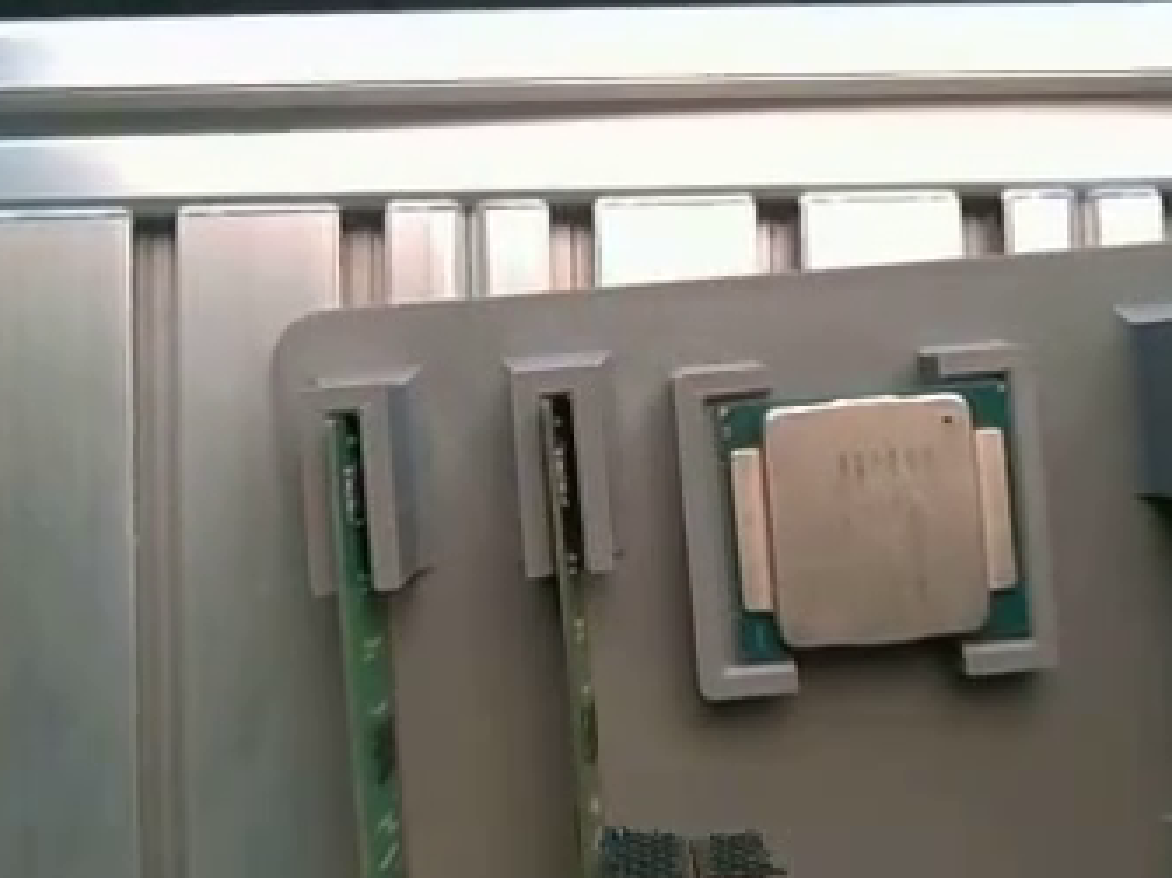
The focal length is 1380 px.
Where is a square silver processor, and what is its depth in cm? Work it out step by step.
Position in the image: (872, 477)
Edge pixels: (866, 401), (884, 642)
Size in pixels = √((884 - 866)² + (642 - 401)²) = 242 px
Actual size ≈ 4.2 cm
Depth = focal length × actual size / size in pixels = 1380 × 4.2 / 242 = 24.0 cm
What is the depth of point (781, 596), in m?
0.24
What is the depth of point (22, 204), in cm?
26.3
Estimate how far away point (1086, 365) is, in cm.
26.1
